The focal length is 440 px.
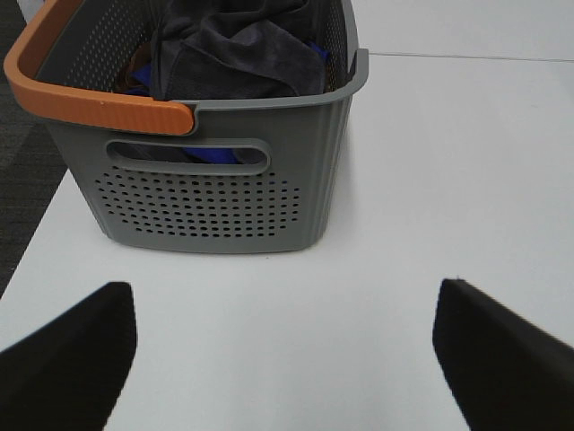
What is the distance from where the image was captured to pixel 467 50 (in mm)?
726

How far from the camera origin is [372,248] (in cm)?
44.9

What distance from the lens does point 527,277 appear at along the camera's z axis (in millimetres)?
432

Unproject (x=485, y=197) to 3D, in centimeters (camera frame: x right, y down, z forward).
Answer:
(22.6, 0.1, 50.2)

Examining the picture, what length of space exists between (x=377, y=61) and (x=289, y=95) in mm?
293

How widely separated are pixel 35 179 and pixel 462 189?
58.10 inches

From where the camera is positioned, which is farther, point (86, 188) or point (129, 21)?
point (129, 21)

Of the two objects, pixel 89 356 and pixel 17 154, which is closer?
pixel 89 356

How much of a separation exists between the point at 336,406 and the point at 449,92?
1.559ft

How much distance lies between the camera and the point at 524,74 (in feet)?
2.229

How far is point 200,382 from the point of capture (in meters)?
0.355

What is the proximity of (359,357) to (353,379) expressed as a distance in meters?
0.019

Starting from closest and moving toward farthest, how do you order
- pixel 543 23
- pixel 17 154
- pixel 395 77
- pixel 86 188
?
pixel 86 188, pixel 395 77, pixel 543 23, pixel 17 154

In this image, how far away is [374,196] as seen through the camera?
19.59 inches

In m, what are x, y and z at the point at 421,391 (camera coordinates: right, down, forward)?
(0.109, 0.156, 0.355)

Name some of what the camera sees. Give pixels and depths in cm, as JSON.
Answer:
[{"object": "grey perforated basket", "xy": [216, 197], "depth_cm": 36.3}, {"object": "orange handle", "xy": [89, 103], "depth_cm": 28.7}, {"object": "dark charcoal towel", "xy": [234, 56], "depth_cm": 50.6}]

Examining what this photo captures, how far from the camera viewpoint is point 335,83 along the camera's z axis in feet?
1.537

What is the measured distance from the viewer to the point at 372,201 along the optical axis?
0.492m
